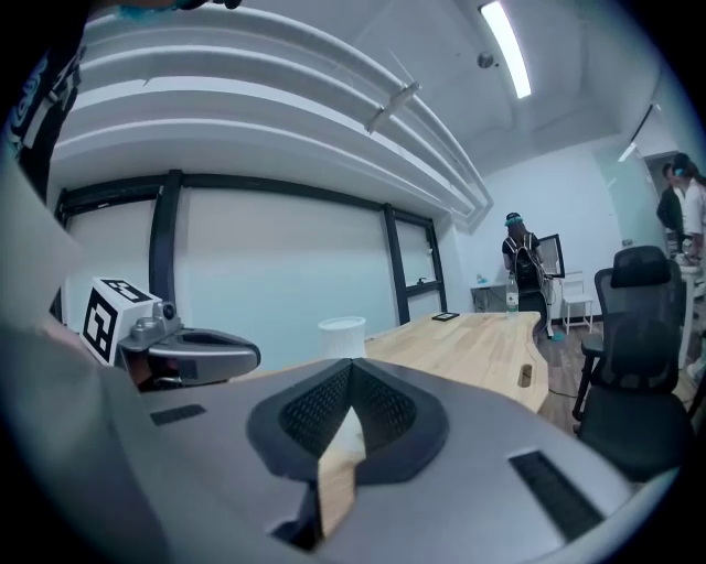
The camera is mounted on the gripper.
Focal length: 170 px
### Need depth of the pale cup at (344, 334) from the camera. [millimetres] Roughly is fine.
234 millimetres

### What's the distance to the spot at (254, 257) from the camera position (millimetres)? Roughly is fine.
885 millimetres

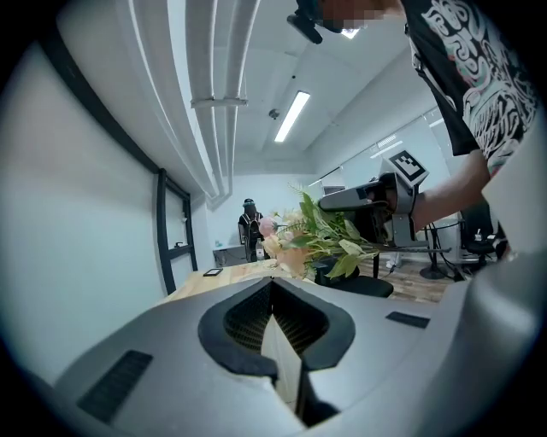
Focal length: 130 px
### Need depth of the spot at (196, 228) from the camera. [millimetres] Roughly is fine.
1893 millimetres

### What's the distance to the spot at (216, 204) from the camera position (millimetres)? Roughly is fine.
2948 millimetres

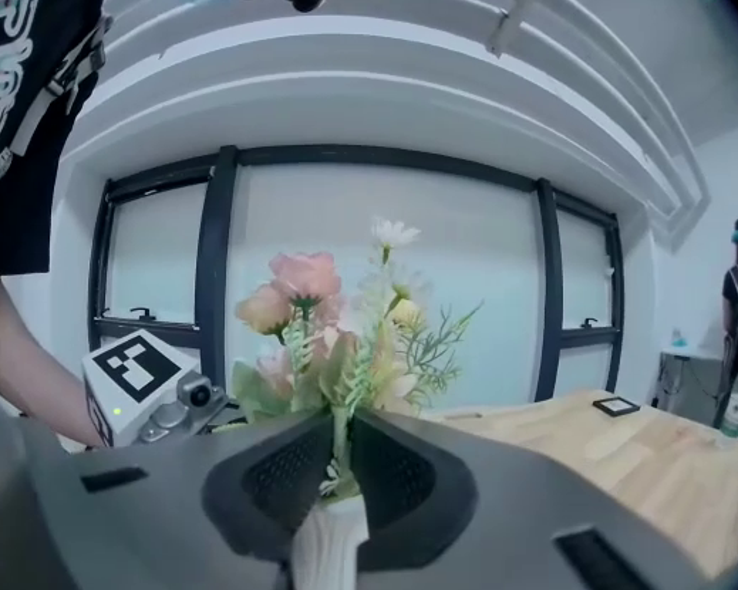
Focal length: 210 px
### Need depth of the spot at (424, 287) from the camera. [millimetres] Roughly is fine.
949 millimetres

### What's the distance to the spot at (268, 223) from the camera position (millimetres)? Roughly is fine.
871 millimetres

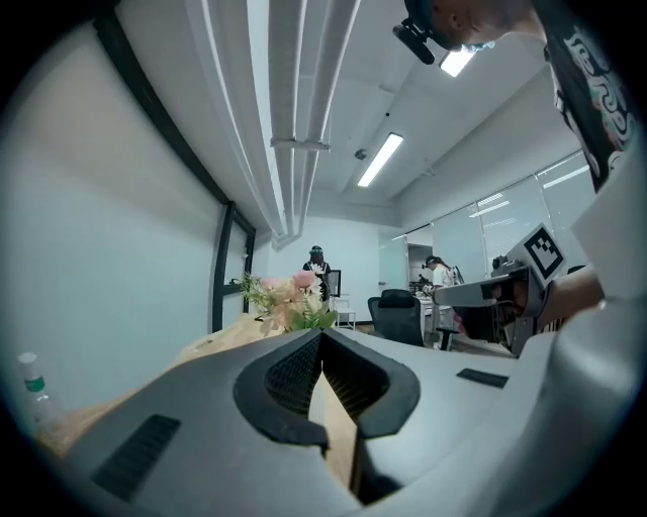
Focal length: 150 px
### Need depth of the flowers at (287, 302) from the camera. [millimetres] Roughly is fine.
238 millimetres

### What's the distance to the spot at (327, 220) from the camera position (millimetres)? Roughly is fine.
3477 millimetres

